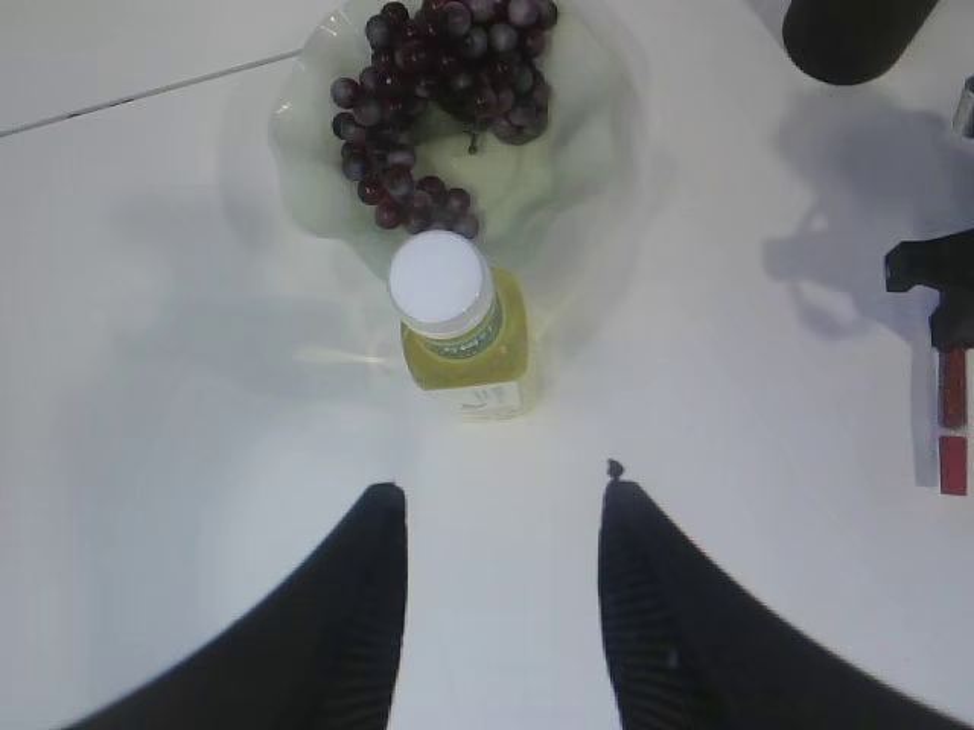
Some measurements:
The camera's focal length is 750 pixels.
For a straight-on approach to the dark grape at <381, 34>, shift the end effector 7.2 centimetres left and 8.3 centimetres up.
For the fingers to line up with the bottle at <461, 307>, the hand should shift 1.3 centimetres left.
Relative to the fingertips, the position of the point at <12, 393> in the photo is higher.
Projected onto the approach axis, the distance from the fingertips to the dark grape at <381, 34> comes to 40.7 centimetres.
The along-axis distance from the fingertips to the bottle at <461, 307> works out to 16.8 centimetres.
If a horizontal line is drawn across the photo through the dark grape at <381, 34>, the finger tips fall below it.
